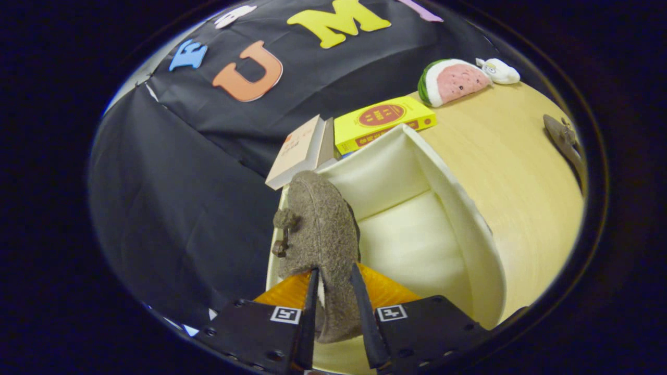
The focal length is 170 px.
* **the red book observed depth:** not in the image
* **point (299,77) z distance from camera:** 0.53 metres
* **the tan book z-depth:** 0.42 metres
* **measured depth of the yellow book:** 0.37 metres
